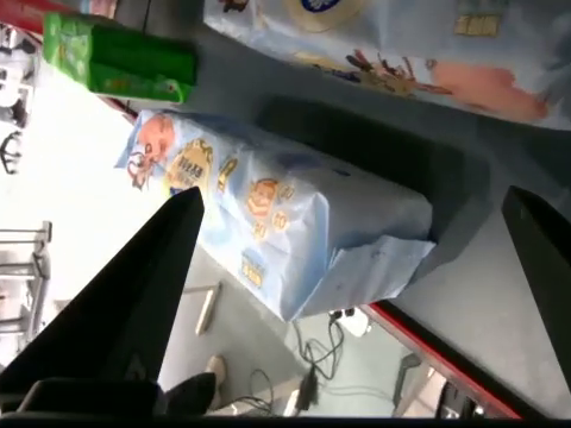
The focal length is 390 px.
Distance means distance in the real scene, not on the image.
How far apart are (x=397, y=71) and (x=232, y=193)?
0.104 meters

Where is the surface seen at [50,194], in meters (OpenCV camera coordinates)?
(-1.941, -0.163, 3.450)

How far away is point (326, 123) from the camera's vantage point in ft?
1.016

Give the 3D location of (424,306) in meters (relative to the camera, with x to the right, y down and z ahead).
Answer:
(0.090, 0.060, 0.249)

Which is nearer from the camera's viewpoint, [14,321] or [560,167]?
[560,167]

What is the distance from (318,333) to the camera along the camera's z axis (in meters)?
1.439

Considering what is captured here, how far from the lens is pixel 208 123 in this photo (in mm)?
265

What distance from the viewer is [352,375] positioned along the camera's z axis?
4.288ft

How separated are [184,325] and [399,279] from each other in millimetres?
1987

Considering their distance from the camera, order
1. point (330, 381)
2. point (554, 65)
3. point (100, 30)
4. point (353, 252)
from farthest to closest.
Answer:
point (330, 381) > point (100, 30) > point (353, 252) > point (554, 65)

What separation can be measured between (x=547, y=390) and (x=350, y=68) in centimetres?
19.5

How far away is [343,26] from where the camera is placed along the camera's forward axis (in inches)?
7.09

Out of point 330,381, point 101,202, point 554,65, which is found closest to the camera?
point 554,65

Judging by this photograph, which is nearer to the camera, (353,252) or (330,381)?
(353,252)

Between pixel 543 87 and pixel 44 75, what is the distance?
14.075 ft

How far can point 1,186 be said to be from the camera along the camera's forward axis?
4208mm

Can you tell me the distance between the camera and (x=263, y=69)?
14.46 inches

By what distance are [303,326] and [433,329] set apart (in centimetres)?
128.9

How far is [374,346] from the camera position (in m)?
1.260

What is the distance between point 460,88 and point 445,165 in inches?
3.82

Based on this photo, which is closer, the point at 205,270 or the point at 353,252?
the point at 353,252

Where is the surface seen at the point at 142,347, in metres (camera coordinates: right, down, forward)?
(-0.031, 0.030, 0.090)

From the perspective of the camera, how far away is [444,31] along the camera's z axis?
14.2 cm
